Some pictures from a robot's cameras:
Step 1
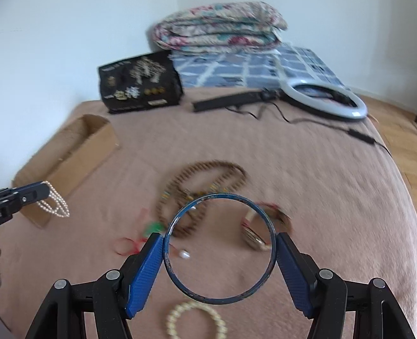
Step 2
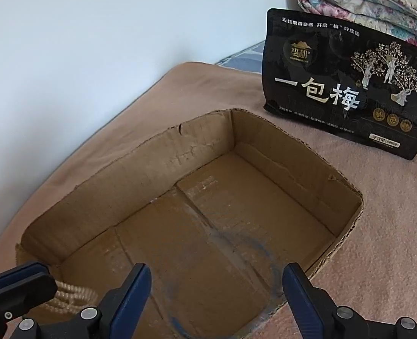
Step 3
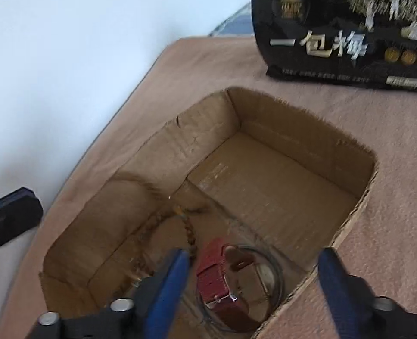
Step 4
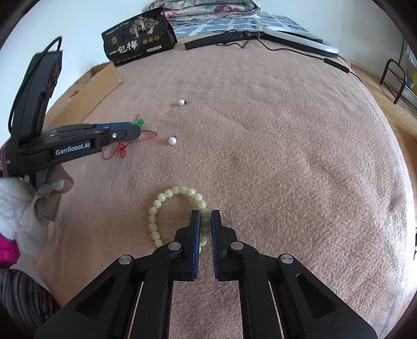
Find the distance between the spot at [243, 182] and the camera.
About 13.7 centimeters
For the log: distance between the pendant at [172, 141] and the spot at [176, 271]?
About 13.4 centimeters
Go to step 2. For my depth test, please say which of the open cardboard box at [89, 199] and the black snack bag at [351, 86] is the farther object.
The black snack bag
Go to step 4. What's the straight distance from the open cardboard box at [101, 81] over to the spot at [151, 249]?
About 35.2 centimeters
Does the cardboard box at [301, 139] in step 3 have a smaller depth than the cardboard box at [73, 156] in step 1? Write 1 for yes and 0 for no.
1
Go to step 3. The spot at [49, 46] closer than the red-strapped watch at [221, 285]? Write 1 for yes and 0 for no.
0
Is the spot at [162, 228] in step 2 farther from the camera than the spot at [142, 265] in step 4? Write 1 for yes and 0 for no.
1
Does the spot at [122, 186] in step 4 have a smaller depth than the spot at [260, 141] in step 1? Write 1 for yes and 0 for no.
1
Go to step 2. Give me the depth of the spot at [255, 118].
About 22.0 centimeters
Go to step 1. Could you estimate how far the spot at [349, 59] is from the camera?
About 107.8 centimeters
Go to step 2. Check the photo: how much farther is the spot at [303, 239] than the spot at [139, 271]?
About 8.3 centimeters
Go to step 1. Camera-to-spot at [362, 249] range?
About 17.5 centimeters
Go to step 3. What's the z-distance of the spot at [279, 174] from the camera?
About 23.6 centimeters
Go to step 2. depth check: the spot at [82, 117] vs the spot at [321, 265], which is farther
The spot at [82, 117]
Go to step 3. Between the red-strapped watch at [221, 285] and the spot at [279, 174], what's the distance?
About 12.7 centimeters
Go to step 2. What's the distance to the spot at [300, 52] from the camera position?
About 25.1 centimeters
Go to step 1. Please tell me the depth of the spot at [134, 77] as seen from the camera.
About 45.5 centimeters
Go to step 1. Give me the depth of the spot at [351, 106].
About 43.1 centimeters
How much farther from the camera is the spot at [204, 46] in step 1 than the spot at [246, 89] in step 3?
73.4 centimeters
